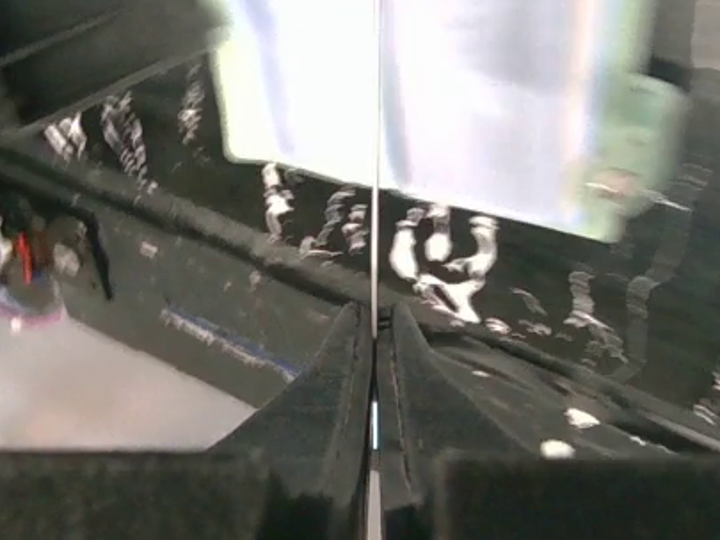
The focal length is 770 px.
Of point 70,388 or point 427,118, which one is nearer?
point 427,118

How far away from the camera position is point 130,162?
0.382m

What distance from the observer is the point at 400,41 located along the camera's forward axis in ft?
0.807

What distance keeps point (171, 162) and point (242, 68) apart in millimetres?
88

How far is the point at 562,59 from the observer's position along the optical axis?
0.224 meters

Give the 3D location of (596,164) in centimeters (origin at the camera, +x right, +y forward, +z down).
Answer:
(7.6, 24.3, -3.4)

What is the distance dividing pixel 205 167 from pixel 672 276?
0.207m

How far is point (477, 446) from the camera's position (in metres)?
0.080

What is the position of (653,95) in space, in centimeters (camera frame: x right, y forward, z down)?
(8.6, 22.0, -5.1)

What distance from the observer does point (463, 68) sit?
241mm

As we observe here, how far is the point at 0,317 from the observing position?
1.967 feet

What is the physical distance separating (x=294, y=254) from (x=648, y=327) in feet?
0.529

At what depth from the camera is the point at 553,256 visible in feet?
0.917

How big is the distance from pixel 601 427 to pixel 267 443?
277 mm

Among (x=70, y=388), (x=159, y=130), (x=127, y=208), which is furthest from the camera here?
(x=70, y=388)

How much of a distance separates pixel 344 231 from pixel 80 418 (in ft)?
1.354

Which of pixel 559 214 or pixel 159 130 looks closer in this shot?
pixel 559 214

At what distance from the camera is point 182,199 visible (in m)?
0.379

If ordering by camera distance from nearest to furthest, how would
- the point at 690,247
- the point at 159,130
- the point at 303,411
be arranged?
the point at 303,411 → the point at 690,247 → the point at 159,130

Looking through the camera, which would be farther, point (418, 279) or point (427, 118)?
point (418, 279)

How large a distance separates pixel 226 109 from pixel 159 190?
0.085 metres

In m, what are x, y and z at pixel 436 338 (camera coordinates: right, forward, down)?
(0.034, 0.347, 0.030)

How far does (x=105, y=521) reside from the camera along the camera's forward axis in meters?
0.033
